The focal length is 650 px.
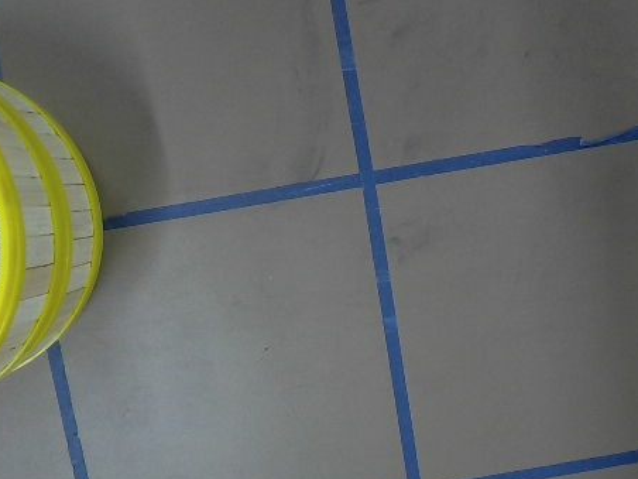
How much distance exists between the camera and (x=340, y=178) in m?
0.464

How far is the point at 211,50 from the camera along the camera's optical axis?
1.506 ft

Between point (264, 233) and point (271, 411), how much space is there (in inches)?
5.17

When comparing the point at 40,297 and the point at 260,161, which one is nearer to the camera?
the point at 40,297

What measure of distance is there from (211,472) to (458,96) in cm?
32.7

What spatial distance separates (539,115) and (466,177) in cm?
6.7

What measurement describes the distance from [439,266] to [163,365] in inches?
8.40

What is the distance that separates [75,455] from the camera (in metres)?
0.484

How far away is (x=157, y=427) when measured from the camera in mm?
481

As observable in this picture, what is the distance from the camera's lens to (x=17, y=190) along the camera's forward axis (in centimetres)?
34.8

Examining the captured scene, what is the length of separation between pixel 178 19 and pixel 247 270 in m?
0.179

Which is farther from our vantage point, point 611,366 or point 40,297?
point 611,366

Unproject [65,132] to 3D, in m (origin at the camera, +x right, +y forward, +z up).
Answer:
(-0.175, 0.464, 0.074)

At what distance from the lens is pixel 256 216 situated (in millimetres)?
467

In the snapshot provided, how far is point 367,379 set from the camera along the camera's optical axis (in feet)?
1.559

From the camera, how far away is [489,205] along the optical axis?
464mm

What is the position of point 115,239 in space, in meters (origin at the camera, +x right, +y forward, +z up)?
(-0.144, 0.471, 0.000)

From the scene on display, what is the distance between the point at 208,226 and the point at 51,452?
0.205 meters

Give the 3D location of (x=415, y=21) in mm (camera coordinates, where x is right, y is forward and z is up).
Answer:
(67, 455, 150)

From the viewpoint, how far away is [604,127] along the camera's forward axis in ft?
1.502
